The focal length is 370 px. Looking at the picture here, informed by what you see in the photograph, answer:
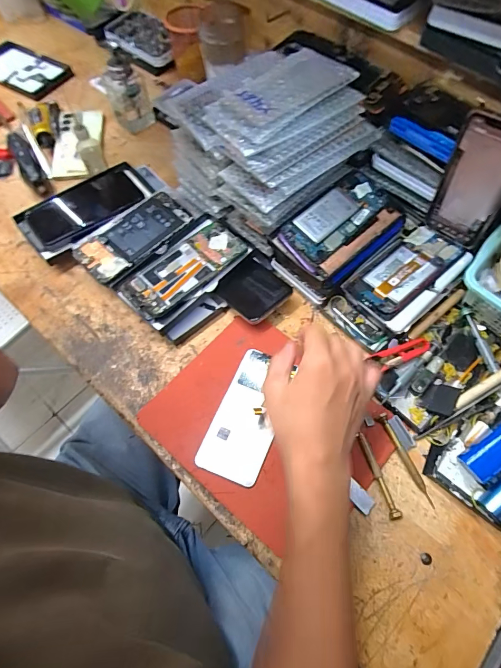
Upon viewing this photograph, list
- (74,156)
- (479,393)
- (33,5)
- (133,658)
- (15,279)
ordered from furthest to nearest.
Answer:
(33,5) > (74,156) > (15,279) > (479,393) > (133,658)

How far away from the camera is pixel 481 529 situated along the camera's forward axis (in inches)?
14.56

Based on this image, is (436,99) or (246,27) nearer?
(436,99)

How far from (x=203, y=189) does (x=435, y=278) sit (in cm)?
34.6

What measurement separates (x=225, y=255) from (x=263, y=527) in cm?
33.6

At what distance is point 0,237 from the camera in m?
0.568

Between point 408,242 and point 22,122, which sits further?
point 22,122

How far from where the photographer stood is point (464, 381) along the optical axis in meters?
0.440

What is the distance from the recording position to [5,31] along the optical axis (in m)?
0.852

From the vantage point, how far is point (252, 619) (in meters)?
0.434

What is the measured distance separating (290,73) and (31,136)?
0.453 metres

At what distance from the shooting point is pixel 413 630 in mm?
332

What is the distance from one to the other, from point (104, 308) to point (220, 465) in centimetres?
26.5

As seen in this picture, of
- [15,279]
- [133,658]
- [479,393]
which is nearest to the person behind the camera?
[133,658]

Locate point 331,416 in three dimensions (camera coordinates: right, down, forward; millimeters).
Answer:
(69, 70, 305)

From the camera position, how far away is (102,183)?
626mm

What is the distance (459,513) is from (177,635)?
0.303 meters

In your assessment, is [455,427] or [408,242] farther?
[408,242]

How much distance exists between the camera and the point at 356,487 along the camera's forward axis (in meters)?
0.386

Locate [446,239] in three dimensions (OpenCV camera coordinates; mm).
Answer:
(266, -125, 499)

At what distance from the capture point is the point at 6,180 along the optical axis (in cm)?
61.8

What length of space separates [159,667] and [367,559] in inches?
8.50

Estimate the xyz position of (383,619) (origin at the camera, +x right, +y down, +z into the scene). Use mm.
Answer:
(130, 278, 338)
